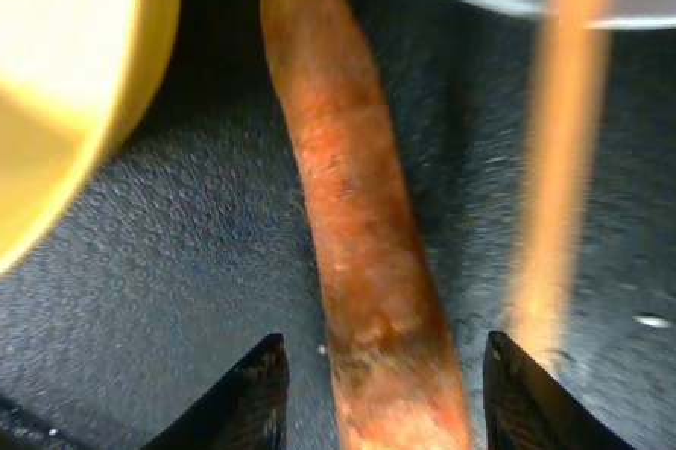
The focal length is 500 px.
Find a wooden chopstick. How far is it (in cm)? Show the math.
Position in the image: (568, 63)
Opposite edges: (530, 134), (593, 141)
Apparent span = √((593 - 530)² + (141 - 134)²) = 63 px
Physical span ≈ 1.5 cm
Distance = focal length × physical span / apparent span = 500 × 1.5 / 63 = 11.9 cm
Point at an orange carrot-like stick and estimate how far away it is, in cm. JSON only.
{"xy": [400, 406], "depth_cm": 10.0}
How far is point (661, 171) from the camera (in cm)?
11.8
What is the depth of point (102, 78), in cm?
10.7
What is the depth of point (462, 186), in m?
0.117
